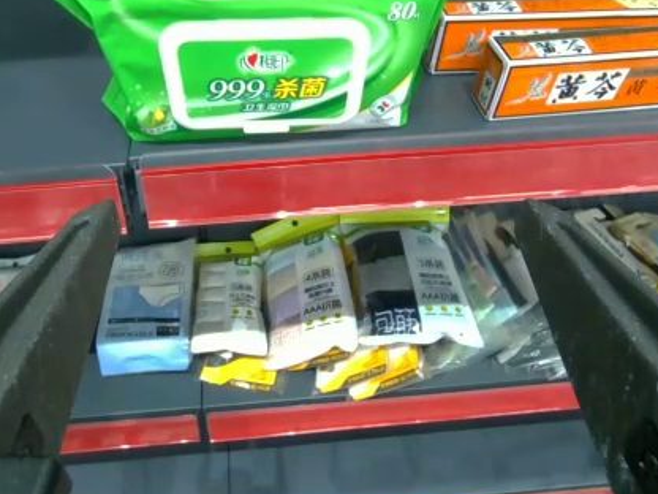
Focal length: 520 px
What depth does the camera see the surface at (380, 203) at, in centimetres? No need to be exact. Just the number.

36

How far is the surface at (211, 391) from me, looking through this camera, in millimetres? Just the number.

672

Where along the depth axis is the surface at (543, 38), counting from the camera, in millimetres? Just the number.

363

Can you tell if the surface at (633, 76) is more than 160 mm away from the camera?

yes

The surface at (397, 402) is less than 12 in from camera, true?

no

